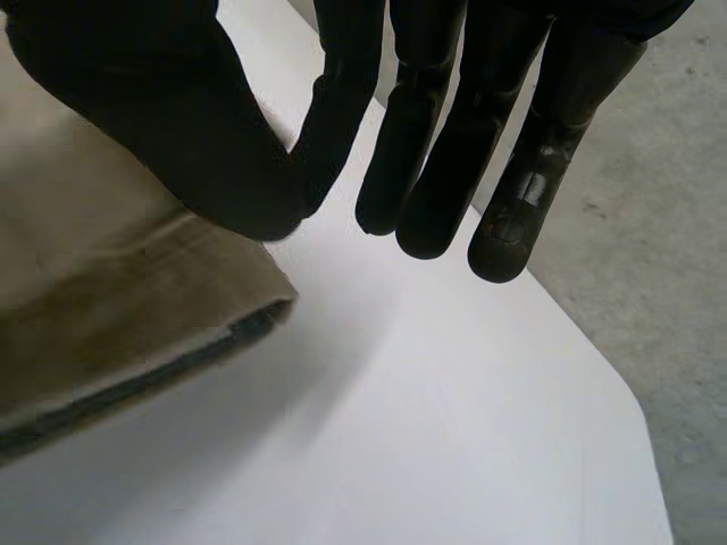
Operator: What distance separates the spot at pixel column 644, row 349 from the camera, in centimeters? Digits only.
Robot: 56.9
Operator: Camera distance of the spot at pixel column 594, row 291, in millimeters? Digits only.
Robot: 571
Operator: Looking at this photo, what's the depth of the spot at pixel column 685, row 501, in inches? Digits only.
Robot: 24.2
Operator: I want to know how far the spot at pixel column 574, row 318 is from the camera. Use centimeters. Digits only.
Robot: 59.5
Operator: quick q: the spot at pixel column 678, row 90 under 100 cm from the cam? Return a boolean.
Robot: True
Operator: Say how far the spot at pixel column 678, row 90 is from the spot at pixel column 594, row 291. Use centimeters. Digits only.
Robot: 24.3
